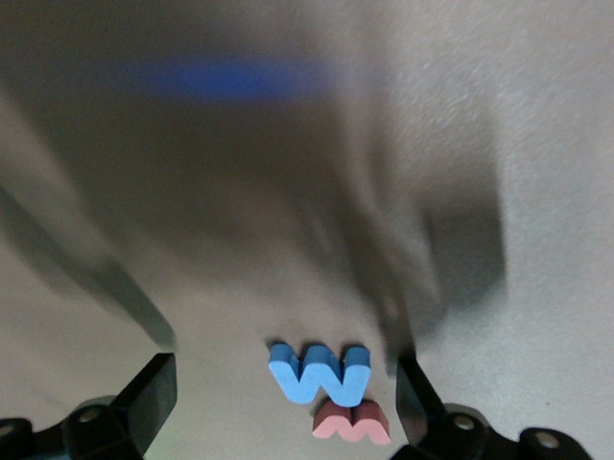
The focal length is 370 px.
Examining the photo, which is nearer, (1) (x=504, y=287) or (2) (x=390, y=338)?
(1) (x=504, y=287)

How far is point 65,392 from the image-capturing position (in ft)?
0.611

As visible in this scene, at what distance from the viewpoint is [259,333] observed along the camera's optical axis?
0.137 meters

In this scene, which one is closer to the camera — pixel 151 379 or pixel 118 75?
pixel 118 75

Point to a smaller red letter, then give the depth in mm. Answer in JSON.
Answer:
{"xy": [351, 423], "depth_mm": 161}

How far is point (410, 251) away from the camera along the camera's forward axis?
0.106 metres

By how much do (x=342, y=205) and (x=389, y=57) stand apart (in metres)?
0.038

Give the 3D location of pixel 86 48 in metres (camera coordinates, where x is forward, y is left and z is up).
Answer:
(0.080, 0.049, 0.040)

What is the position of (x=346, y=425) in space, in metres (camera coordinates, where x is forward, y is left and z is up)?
(0.160, -0.016, -0.082)

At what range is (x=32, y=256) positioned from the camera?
12.5 centimetres

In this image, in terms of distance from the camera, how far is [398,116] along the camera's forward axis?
0.269ft

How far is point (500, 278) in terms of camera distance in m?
0.108

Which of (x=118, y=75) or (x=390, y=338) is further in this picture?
(x=390, y=338)

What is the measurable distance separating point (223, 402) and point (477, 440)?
0.118 metres

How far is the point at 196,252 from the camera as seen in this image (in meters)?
0.115

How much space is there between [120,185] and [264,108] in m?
0.048

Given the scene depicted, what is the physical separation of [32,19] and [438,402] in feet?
0.474

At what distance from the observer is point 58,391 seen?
0.186 metres
